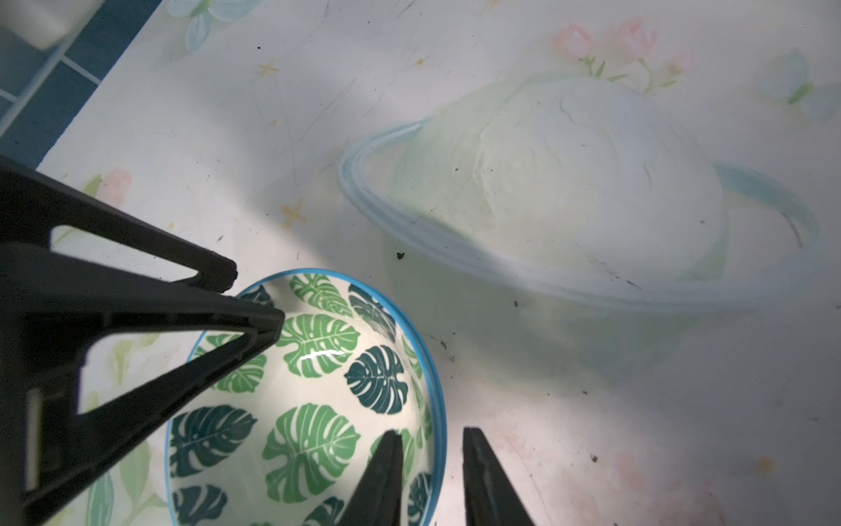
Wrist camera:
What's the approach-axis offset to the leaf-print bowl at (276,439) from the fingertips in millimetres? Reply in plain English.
Measured along the approach axis, the fingertips are short of the leaf-print bowl at (276,439) by 33 mm.

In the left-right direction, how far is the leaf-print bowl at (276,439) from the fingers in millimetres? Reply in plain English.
Lining my fingers up with the leaf-print bowl at (276,439) takes a sideways move of 74 mm left.

